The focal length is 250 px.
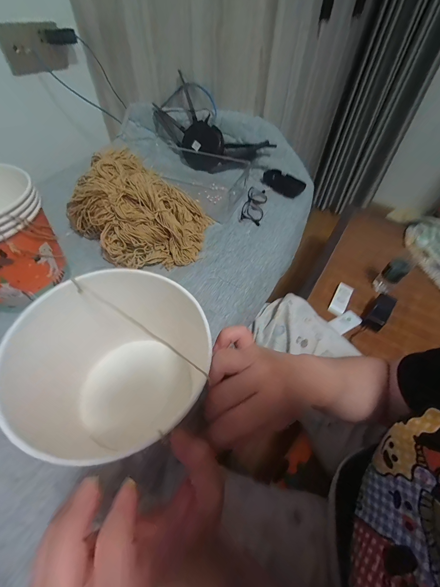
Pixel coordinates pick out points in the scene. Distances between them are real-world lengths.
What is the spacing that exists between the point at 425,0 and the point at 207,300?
1.906m

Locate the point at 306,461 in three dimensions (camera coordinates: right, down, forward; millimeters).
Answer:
(177, 344, 503)

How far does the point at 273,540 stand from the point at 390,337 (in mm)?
652

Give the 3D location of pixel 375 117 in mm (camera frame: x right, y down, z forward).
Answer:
(986, -1118, 1561)

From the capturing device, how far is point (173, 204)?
1.505ft

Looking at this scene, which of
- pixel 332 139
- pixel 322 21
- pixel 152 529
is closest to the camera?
pixel 152 529

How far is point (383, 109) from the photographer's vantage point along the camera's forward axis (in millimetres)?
1528

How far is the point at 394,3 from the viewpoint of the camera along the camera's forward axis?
3.933ft

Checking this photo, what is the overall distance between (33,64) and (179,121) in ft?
1.402

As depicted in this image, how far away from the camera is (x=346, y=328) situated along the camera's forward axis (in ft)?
2.542

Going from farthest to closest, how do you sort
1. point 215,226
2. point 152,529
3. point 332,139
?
point 332,139 → point 215,226 → point 152,529

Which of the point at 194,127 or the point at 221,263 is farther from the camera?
the point at 194,127

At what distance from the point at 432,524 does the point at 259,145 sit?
72.5 centimetres

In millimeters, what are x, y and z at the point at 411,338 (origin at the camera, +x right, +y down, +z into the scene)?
(587, 137, 754)

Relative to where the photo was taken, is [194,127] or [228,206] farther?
[194,127]

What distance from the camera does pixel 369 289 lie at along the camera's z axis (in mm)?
881

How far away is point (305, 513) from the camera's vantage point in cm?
39.1

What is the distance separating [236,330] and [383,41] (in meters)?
1.993

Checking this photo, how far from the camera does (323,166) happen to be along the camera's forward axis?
173.1 centimetres

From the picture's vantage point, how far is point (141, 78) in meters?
0.726

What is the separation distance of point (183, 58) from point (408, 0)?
4.557ft

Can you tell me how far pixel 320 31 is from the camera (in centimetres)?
77.8

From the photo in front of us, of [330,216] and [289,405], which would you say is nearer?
[289,405]
